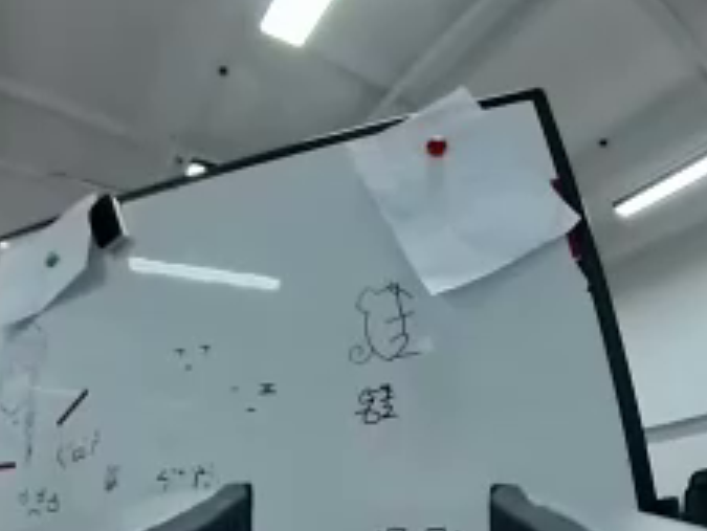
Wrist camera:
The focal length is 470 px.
the paper sheet seen at (469, 205) broader than 4 in
Write 1 for yes and 0 for no.
=> 1
